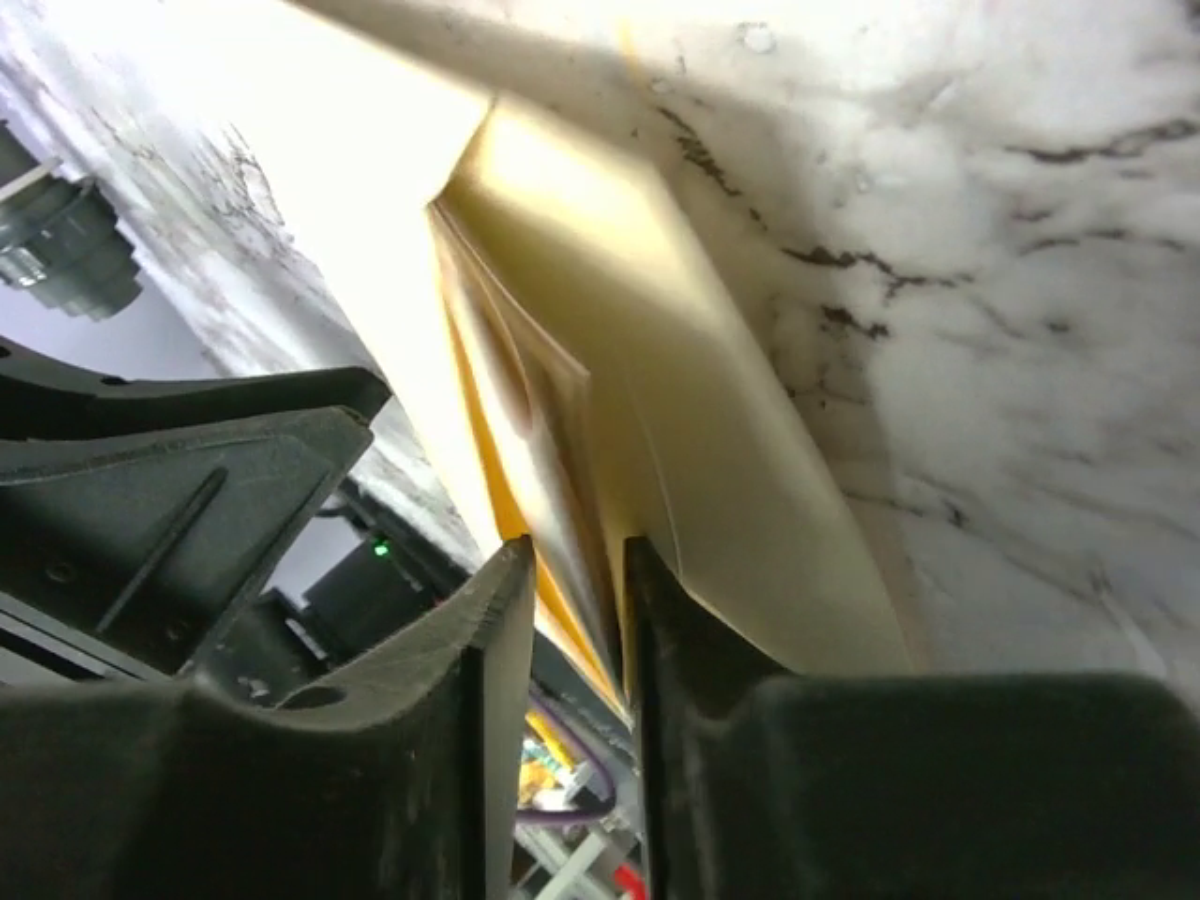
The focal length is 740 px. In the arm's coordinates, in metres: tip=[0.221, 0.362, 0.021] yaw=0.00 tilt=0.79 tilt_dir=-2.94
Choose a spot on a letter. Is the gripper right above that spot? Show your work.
Letter: pixel (529, 415)
Spot straight below the gripper: (577, 551)
Gap right in the image ≈ -0.005 m
Gap up in the image ≈ 0.043 m
Image right, in the arm's axes = (cos(yaw), sin(yaw)) = (cos(0.00), sin(0.00)) = (1.000, 0.000)
Image up, in the arm's axes = (-sin(yaw), cos(yaw)) = (0.000, 1.000)
Move = gap right · image right + gap up · image up = -0.005 · (1.000, 0.000) + 0.043 · (0.000, 1.000) = (-0.005, 0.043) m
New position = tip + move = (0.221, 0.362) + (-0.005, 0.043) = (0.216, 0.405) m
Length of the move = √((-0.005)² + 0.043²) = 0.043 m
Lined up (within 0.02 m)? 0.043 ≥ 0.02, so no
